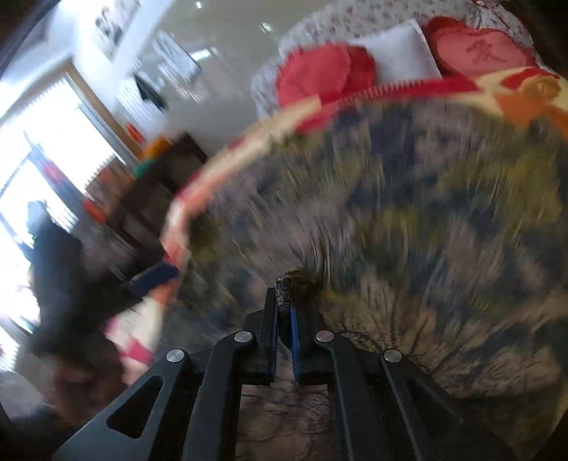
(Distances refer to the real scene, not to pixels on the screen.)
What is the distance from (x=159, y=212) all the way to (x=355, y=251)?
206.3 centimetres

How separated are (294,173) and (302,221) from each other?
0.06 metres

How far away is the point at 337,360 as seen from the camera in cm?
6.3

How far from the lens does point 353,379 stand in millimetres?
54

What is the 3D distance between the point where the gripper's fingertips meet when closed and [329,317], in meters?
0.03

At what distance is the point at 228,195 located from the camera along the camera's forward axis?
0.29 metres

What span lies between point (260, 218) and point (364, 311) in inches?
6.07

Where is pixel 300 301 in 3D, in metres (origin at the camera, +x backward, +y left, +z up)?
(-0.101, -0.008, -0.030)

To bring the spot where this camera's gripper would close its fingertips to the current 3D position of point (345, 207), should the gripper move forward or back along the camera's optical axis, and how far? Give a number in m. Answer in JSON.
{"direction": "forward", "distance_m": 0.035}

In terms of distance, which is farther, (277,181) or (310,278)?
(277,181)

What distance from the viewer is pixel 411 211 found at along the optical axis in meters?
0.13

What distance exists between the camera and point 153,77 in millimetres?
1180

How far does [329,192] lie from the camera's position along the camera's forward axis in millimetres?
183

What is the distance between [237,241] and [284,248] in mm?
74

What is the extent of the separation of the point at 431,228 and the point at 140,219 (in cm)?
178.2

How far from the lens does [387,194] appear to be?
14.0 cm

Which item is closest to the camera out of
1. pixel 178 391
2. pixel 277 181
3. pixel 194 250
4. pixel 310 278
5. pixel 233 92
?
pixel 178 391

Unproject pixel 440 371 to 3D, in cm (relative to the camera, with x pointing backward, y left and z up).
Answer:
(-7.4, -7.9, -6.7)

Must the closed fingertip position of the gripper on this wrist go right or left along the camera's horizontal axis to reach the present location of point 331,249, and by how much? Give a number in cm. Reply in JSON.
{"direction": "right", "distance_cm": 3.2}

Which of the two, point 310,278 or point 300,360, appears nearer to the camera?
point 300,360

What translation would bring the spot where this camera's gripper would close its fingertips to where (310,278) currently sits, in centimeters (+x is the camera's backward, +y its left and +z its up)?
(-2.6, -1.8, 0.7)

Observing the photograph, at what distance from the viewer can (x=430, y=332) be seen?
90mm

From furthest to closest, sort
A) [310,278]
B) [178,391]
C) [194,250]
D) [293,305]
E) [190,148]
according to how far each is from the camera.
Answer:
1. [190,148]
2. [194,250]
3. [310,278]
4. [293,305]
5. [178,391]

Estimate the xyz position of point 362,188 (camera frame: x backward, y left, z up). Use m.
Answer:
(-0.158, -0.060, 0.039)

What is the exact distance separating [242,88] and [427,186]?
4.568ft

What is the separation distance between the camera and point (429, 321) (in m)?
0.09

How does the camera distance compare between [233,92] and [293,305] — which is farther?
[233,92]
